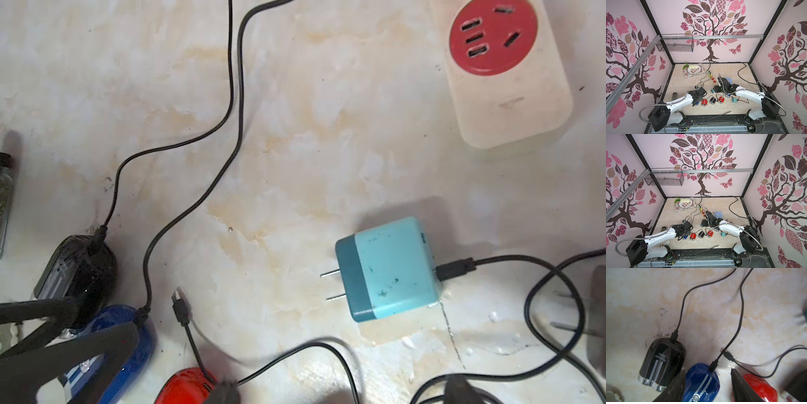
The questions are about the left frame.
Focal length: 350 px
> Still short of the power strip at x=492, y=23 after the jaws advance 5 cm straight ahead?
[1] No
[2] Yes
[2] Yes
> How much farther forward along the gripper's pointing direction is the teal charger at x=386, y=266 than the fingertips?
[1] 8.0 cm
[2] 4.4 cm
[1] 8.0 cm
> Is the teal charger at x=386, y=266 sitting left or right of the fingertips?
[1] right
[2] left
[1] right
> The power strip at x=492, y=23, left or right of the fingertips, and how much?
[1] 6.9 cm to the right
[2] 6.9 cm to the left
[1] 6.9 cm to the right
